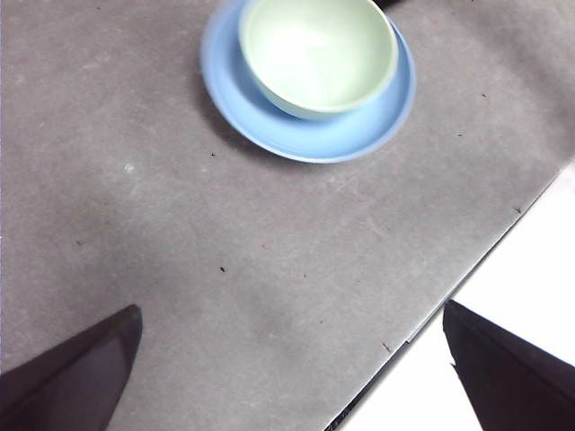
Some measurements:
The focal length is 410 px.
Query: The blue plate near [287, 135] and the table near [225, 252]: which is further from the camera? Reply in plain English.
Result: the blue plate
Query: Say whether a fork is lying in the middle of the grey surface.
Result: No, there isn't one.
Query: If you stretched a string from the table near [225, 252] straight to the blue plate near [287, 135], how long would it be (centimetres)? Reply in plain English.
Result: My estimate is 14.6 cm.
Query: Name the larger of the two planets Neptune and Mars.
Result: Neptune
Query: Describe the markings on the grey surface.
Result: It is mottled and scuffed, with small dark specks scattered over it.
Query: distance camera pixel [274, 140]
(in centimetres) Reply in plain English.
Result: Around 41.6 cm.
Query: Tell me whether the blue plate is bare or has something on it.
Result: Has something on it
